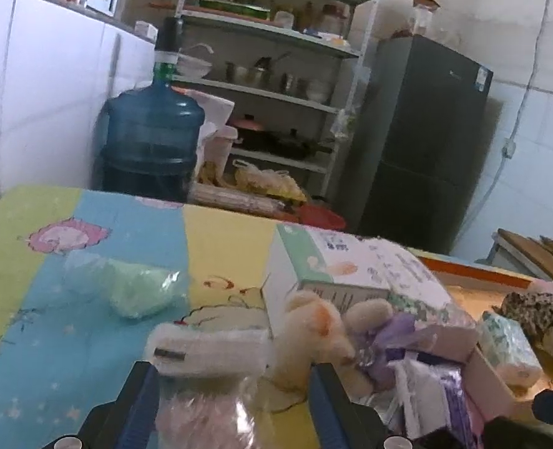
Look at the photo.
Of the two, the plush toy at pixel (313, 332) and the white pack at pixel (210, 351), the one nearest the camera is the white pack.
From where the picture was taken, the striped cloth at pixel (7, 332) is about 20 cm away.
The actual distance between the striped cloth at pixel (7, 332) and the white pack at pixel (210, 351) is close to 15 cm.
Comparing the spot at (201, 387) and the spot at (504, 28), the smaller distance from the camera belongs to the spot at (201, 387).
The depth of the spot at (357, 158) is 223 cm.
